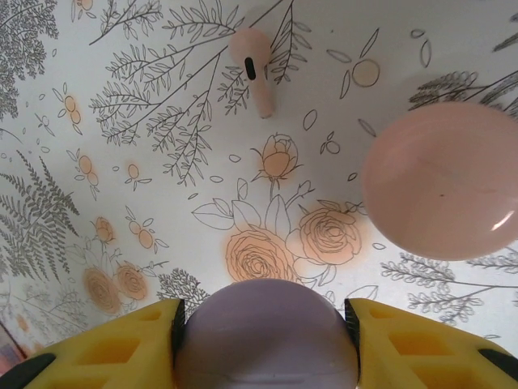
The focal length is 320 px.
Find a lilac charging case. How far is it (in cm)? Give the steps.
Position in the image: (261, 334)
Endpoints: (183, 334), (346, 334)
Span in the image = 346 - 183 = 163 px
Physical span ≈ 4.2 cm
Distance = focal length × physical span / span in the image = 320 × 4.2 / 163 = 8.2 cm
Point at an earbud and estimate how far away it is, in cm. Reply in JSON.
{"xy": [248, 46], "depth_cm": 11.6}
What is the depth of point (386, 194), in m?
0.10
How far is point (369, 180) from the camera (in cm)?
10.2
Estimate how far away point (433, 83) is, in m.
0.10
